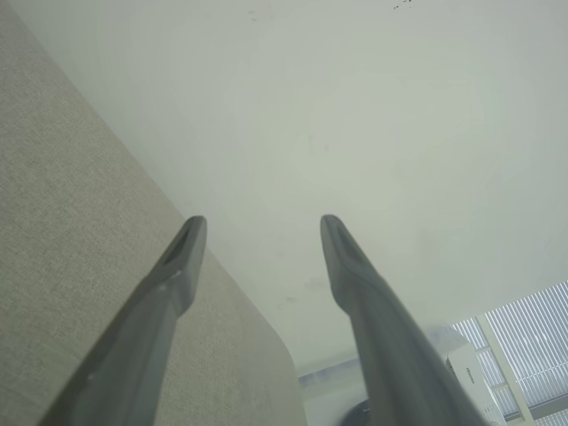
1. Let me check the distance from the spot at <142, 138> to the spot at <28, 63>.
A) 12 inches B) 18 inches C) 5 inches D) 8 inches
A
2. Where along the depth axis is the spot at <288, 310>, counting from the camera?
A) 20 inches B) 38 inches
B
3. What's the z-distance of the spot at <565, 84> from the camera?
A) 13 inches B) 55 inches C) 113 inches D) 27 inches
D
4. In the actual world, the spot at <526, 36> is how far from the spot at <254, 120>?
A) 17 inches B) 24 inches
B
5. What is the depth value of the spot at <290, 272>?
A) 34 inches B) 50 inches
A
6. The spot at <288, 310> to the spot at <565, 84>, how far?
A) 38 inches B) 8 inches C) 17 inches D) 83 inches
A
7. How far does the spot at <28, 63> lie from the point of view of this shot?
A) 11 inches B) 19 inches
A
